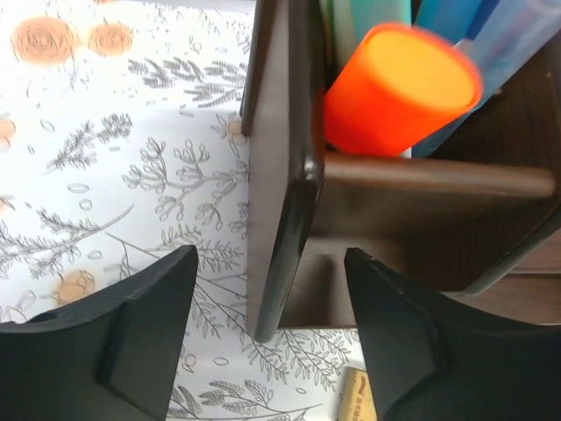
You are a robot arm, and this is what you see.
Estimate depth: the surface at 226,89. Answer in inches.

9.1 inches

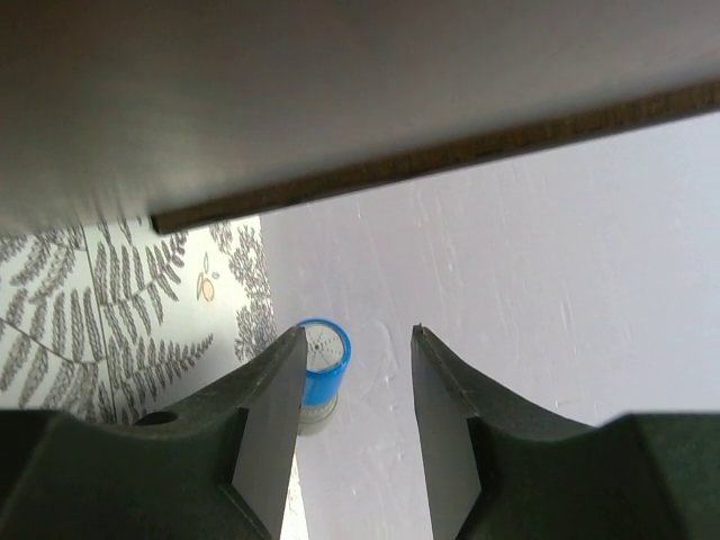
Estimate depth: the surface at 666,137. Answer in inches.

8.9 inches

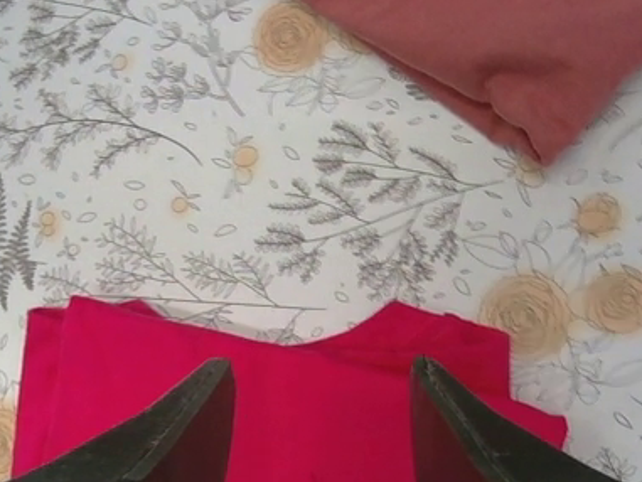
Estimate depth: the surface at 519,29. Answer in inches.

11.2 inches

